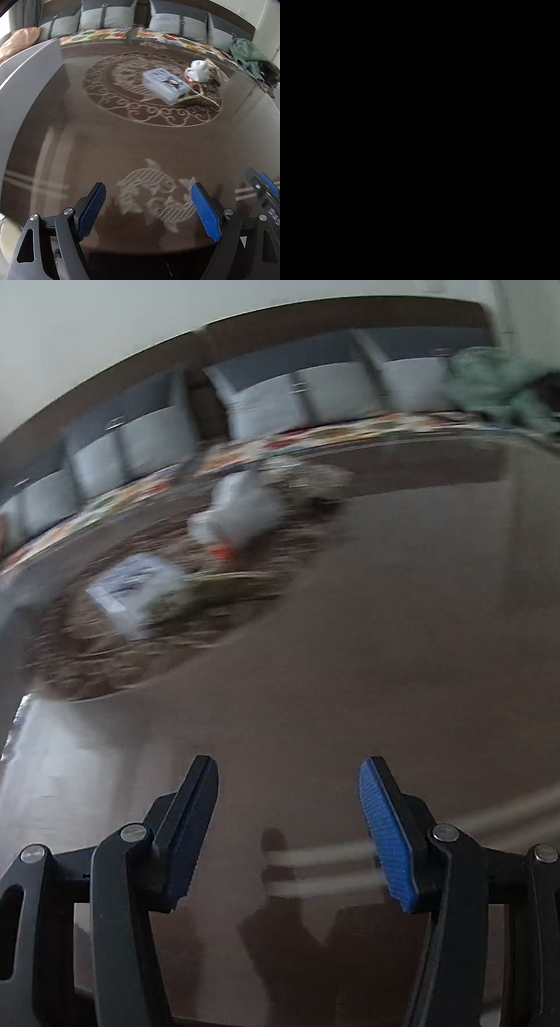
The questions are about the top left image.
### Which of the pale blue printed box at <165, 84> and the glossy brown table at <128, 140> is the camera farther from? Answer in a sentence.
The pale blue printed box lies farther out.

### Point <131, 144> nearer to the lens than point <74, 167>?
no

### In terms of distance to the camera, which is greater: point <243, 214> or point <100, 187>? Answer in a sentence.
That would be point <243, 214>.

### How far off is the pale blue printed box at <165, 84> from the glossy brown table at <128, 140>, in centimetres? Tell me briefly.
roughly 12.8 cm

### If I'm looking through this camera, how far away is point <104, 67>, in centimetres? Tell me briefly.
About 31.3 cm from the camera.

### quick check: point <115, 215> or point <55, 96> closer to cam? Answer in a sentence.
Point <115, 215> sits closer.

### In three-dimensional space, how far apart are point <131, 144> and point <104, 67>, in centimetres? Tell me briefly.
Straight line: 25.0 cm.

